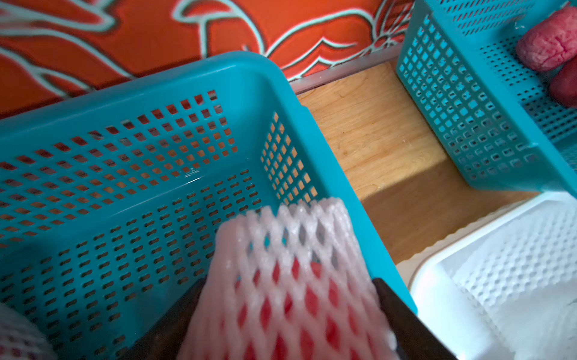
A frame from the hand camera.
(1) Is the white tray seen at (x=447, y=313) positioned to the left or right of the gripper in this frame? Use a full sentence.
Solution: To bring the tool in line with the white tray seen at (x=447, y=313), nudge it right.
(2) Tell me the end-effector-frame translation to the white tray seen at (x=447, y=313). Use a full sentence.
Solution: Move the gripper 6.2 inches to the right, 4.8 inches down and 2.4 inches forward.
